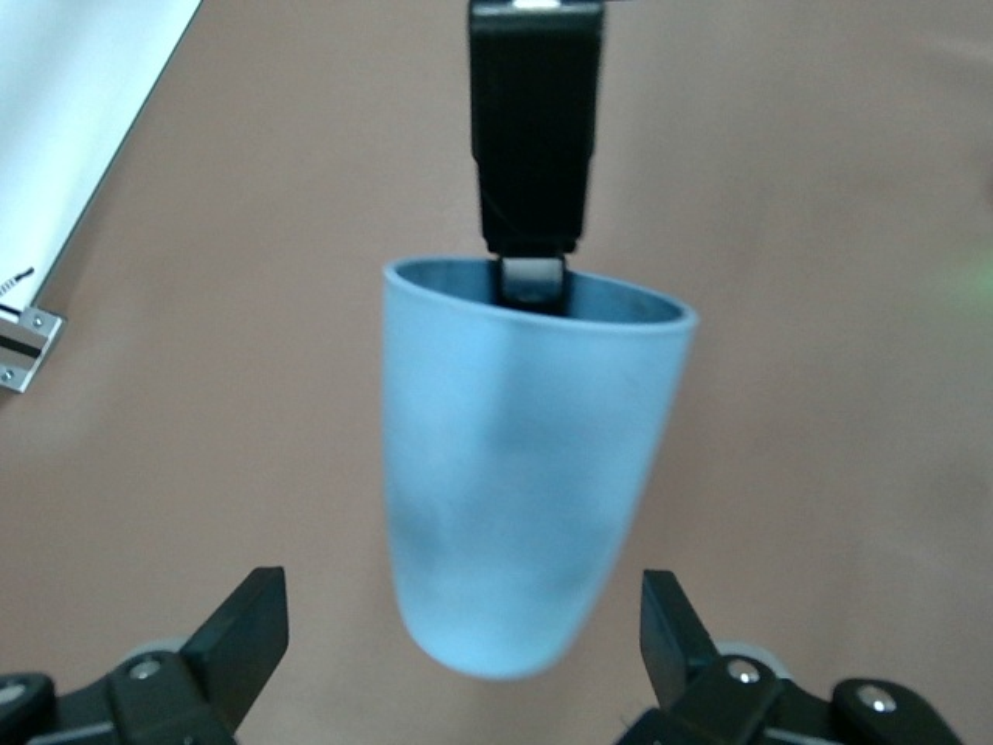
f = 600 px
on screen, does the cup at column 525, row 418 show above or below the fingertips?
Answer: Above
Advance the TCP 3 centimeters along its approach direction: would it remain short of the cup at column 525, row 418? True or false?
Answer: True
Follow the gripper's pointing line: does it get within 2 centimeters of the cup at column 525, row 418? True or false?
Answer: False
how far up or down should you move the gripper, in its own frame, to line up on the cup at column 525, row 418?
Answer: 4.5 centimeters up
